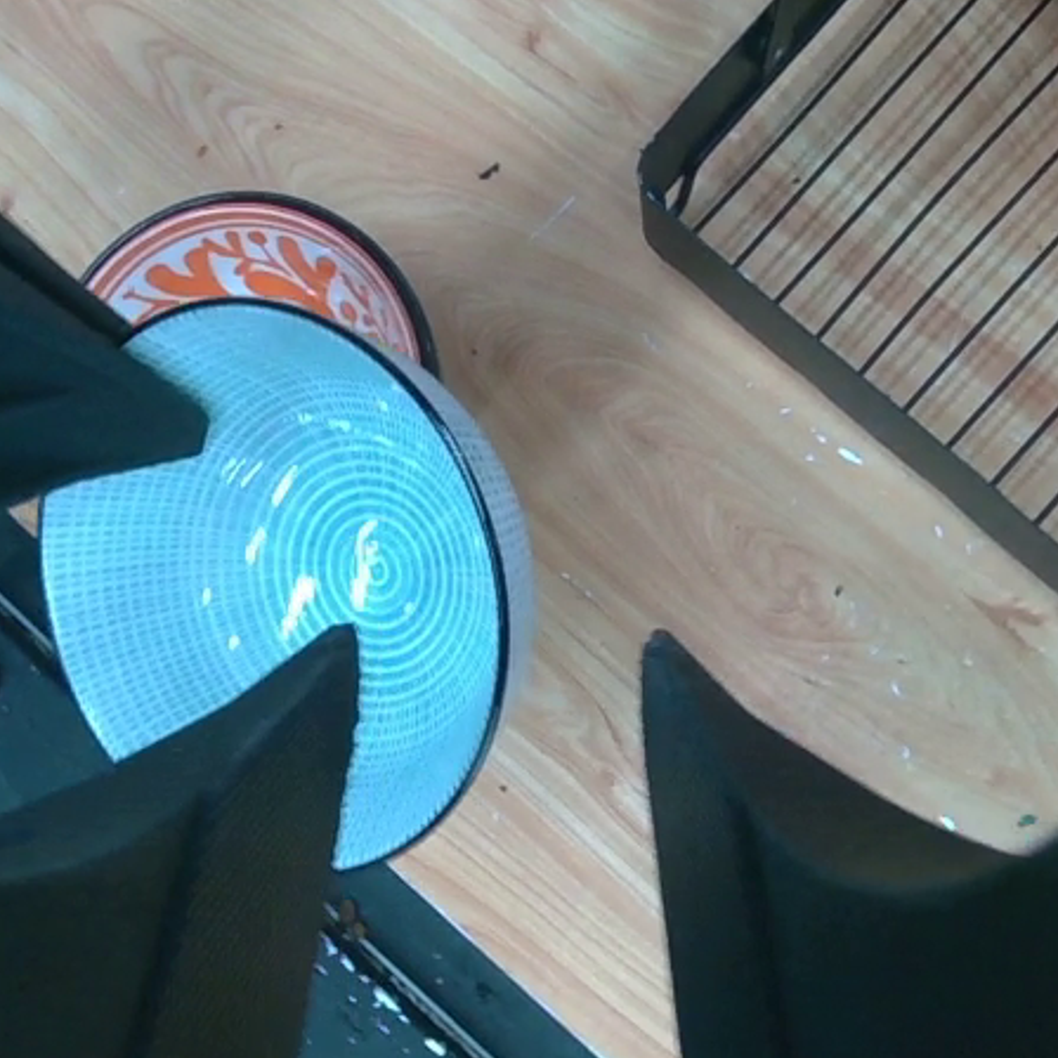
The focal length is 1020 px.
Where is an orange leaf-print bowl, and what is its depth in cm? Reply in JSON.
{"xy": [244, 244], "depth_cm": 31.2}
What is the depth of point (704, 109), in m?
0.306
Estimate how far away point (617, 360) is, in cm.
35.4
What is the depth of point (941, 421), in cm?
34.0
